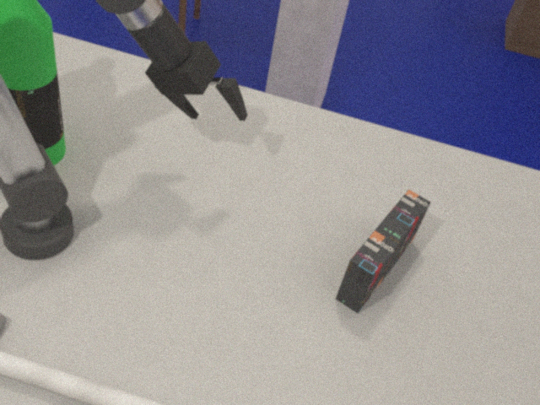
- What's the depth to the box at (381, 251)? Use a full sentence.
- Along the camera's viewing axis, the box at (381, 251) is 89.2 cm out.
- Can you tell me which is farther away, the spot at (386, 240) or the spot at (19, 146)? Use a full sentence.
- Of the spot at (386, 240) and the spot at (19, 146), the camera is farther from the spot at (386, 240).
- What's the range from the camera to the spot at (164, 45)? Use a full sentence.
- The distance between the lens and the spot at (164, 45) is 84.7 cm.
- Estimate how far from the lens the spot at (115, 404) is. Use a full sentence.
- In camera coordinates, the spot at (115, 404) has a depth of 76.9 cm.
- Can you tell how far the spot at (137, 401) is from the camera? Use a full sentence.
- The z-distance from the camera to the spot at (137, 401) is 77.2 cm.
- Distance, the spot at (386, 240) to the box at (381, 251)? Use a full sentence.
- The vector from the spot at (386, 240) to the box at (381, 251) has a length of 2.1 cm.
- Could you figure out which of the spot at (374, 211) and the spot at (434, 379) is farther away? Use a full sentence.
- In this photo, of the spot at (374, 211) and the spot at (434, 379), the more distant one is the spot at (374, 211).
